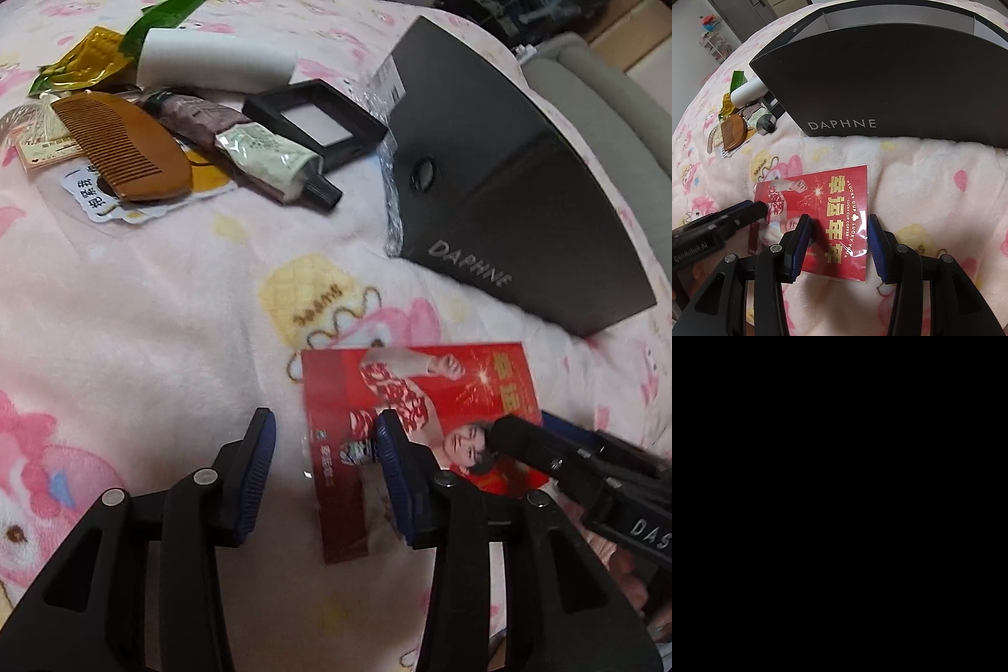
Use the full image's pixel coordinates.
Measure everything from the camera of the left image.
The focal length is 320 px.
Measured from the camera, is the wooden comb at (124,145) farther than the black compact at (314,125)?
no
What distance separates the sticker at (114,203) from the camera?
about 9.3cm
Give the 3D distance separating the black compact at (314,125) and the dark DAPHNE box at (506,170).
about 12.2cm
Distance of the dark DAPHNE box at (506,170) from the lens?
about 10.6cm
